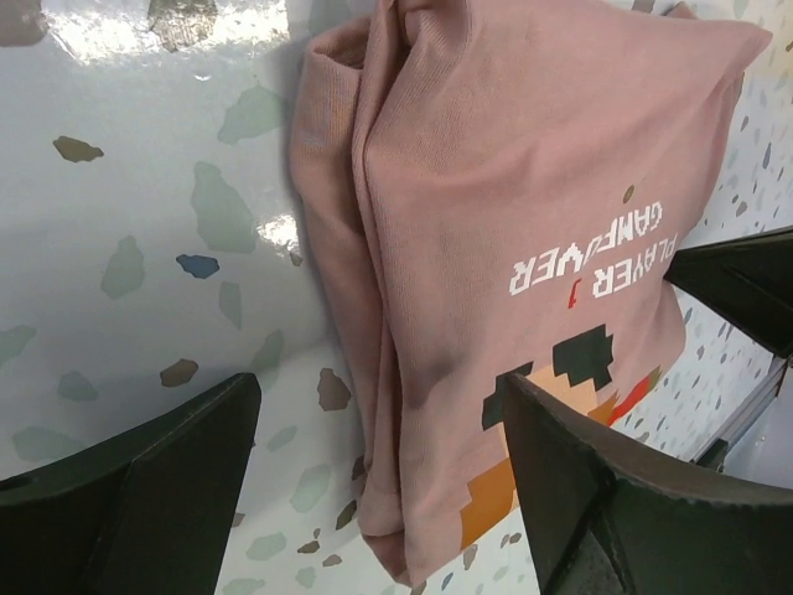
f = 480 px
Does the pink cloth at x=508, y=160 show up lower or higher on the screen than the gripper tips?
Higher
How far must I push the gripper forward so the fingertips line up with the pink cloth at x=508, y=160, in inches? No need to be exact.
2
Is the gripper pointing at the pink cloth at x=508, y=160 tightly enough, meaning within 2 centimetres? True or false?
False
